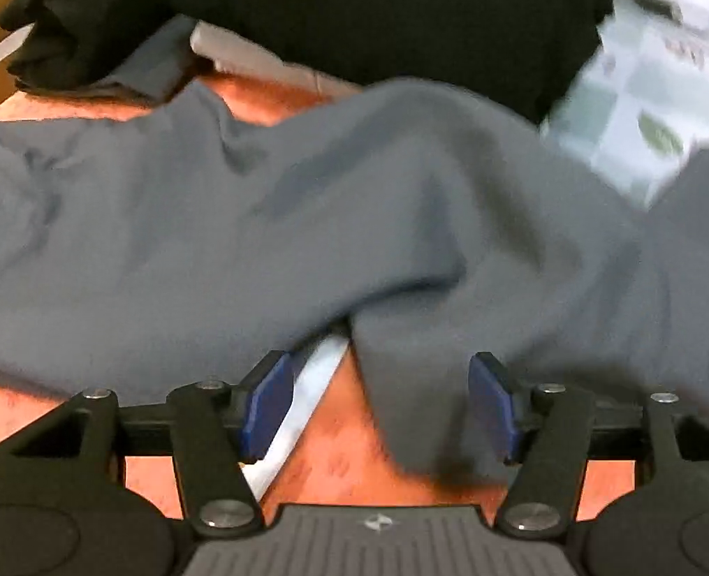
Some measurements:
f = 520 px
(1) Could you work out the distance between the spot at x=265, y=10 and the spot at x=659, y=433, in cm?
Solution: 36.0
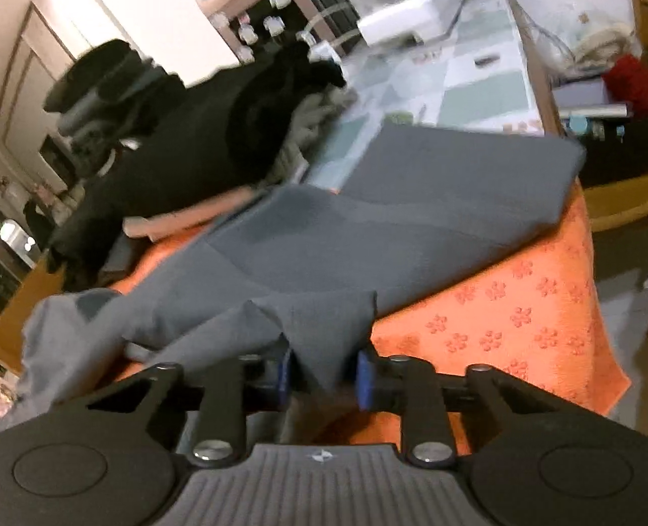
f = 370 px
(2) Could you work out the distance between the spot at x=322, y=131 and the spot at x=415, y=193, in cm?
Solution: 26.1
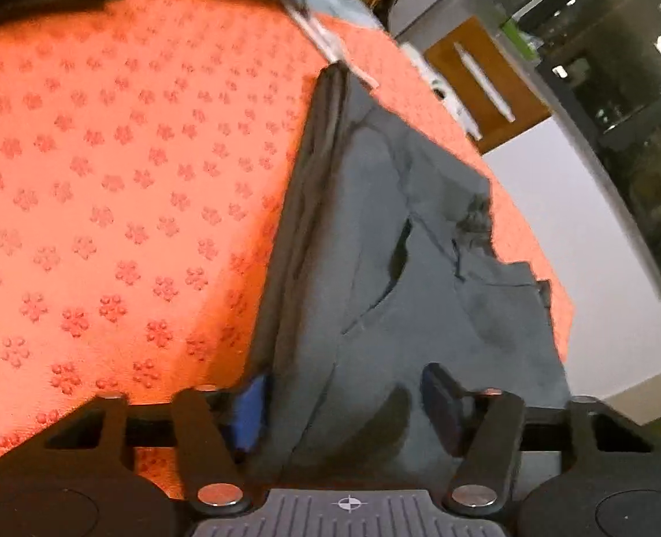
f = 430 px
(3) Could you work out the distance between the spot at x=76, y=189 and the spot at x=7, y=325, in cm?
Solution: 7.3
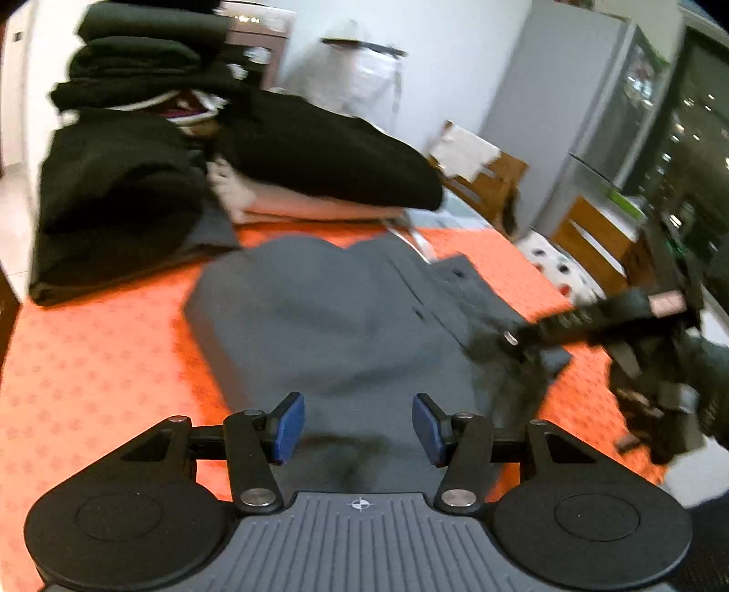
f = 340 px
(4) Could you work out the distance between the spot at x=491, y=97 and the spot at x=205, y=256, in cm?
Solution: 156.5
